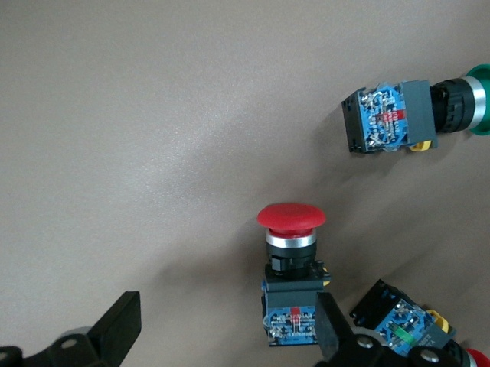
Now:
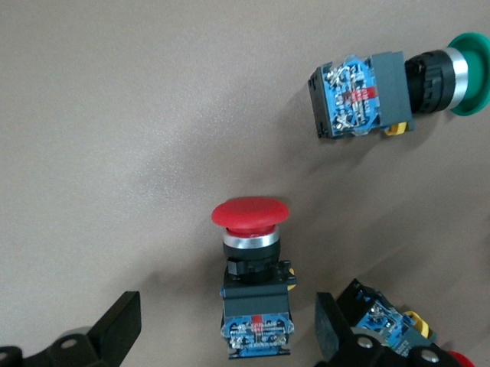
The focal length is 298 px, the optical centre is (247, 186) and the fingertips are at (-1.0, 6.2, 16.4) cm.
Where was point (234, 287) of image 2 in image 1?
[276, 282]
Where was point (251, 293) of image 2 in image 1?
[291, 287]
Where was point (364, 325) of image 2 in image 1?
[390, 319]
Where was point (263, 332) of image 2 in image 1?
[301, 322]
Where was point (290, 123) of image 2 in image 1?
[325, 138]
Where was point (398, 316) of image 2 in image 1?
[421, 313]
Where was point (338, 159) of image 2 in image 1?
[367, 171]
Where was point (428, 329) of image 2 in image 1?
[448, 325]
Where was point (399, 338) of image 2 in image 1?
[421, 332]
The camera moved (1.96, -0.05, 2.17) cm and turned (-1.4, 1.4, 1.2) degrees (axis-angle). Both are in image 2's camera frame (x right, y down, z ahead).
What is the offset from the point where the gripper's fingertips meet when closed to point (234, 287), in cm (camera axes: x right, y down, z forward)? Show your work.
Match in image 1: (276, 282)
Lens distortion: small
Without the rotation = (276, 282) rotated by (1.4, -1.4, -1.2) degrees = (270, 273)
Shift in x = 270 - 234 = 36 px
Pixels from centre = 270 - 247 = 23 px
Depth = (focal length × move right - pixels from centre × move ahead) / shift = (298 × 1.96 - 23 × 2.17) / 36 = (584.08 - 49.91) / 36 = 534.17 / 36 = 14.8 cm
Right of the camera = (x - centre x) × depth / focal length = (234 - 247) × 14.8 / 298 = -0.6 cm
Down from the camera = (y - centre y) × depth / focal length = (287 - 186) × 14.8 / 298 = 5.0 cm
Offset = (right, down, depth) - fingertips = (-0.6, 5.0, 14.8) - (-1.0, 6.2, 16.4) = (0.4, -1.2, -1.6) cm
If I closed now, would that point be between the fingertips? maybe
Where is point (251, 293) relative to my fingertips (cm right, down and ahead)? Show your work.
Match in image 1: (291, 287)
Lens distortion: small
Without the rotation = (291, 287) rotated by (1.4, -1.4, -1.2) degrees = (285, 278)
Shift in x = 285 - 251 = 34 px
Pixels from centre = 285 - 247 = 38 px
Depth = (focal length × move right - pixels from centre × move ahead) / shift = (298 × 1.96 - 38 × 2.17) / 34 = (584.08 - 82.46) / 34 = 501.62 / 34 = 14.8 cm
Right of the camera = (x - centre x) × depth / focal length = (251 - 247) × 14.8 / 298 = 0.2 cm
Down from the camera = (y - centre y) × depth / focal length = (293 - 186) × 14.8 / 298 = 5.3 cm
Offset = (right, down, depth) - fingertips = (0.2, 5.3, 14.8) - (-1.0, 6.2, 16.4) = (1.2, -0.9, -1.6) cm
If I closed now, would that point be between the fingertips? maybe
